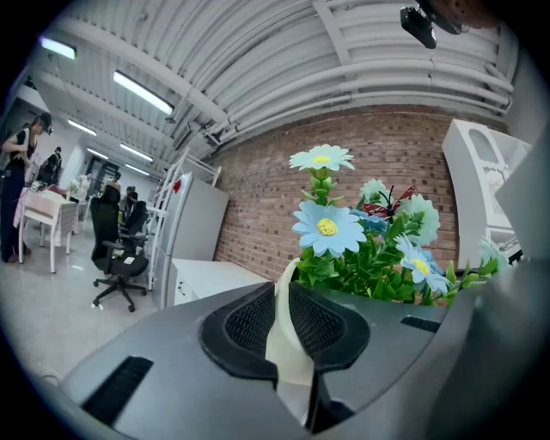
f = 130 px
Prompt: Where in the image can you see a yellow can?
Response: No yellow can in this image

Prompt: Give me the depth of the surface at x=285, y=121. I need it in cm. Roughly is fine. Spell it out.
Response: One hundred forty-four centimetres

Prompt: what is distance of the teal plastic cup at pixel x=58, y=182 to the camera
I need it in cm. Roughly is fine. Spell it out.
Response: Can't see any teal plastic cup

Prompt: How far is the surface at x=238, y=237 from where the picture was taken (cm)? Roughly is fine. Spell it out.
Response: One hundred thirty-seven centimetres

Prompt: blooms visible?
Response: Yes

